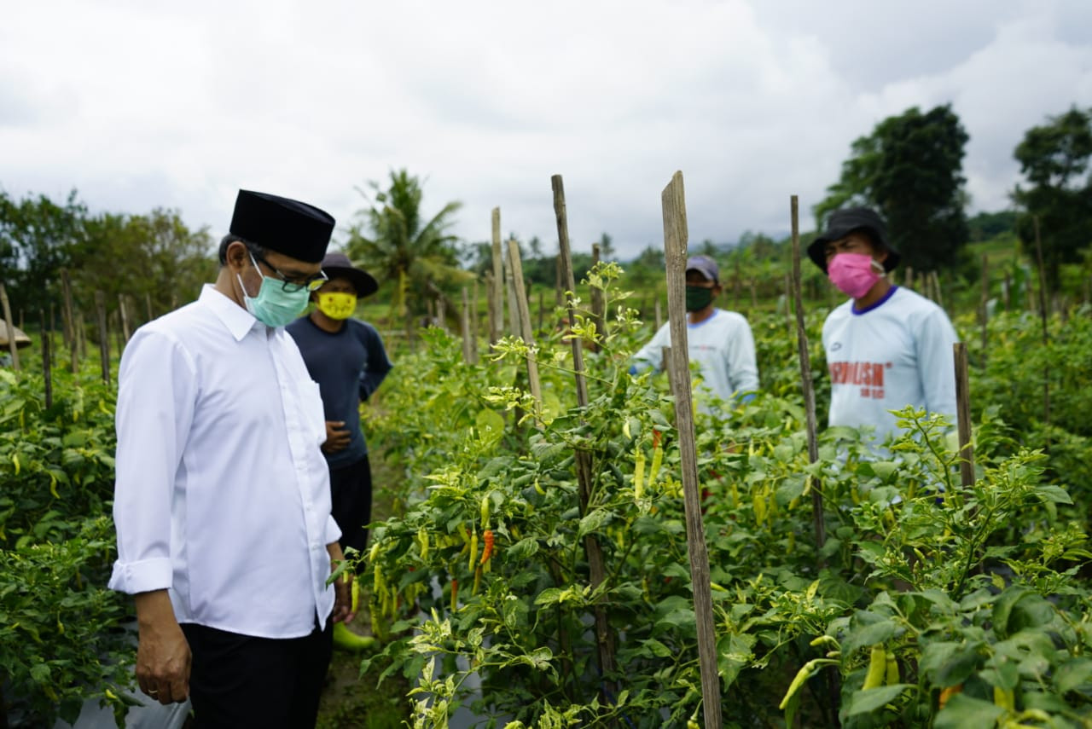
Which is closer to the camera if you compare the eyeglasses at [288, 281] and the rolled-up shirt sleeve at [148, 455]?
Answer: the rolled-up shirt sleeve
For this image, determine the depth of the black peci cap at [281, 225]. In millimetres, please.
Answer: 1703 millimetres
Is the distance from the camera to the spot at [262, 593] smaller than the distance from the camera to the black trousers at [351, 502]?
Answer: yes
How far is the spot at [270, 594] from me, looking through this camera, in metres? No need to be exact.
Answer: 1.59 metres
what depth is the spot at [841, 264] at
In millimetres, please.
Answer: 2334 millimetres
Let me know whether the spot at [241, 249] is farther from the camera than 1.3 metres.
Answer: yes
